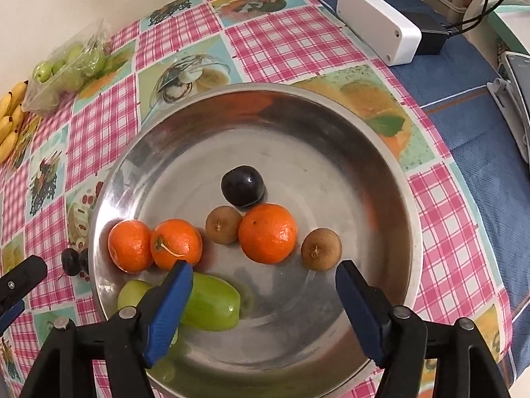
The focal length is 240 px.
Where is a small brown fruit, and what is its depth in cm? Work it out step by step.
Pixel: (322, 249)
Endpoints: (321, 228), (321, 271)
Size in the image = 271 − 228 = 43 px
True size ≈ 2.6 cm
Distance from the camera = focal length × true size / size in the image = 240 × 2.6 / 43 = 14.5 cm
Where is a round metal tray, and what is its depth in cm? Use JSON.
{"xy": [291, 355], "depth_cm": 14.1}
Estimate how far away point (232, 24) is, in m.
0.248
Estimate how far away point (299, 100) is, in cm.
16.3
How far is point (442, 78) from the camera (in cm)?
18.2
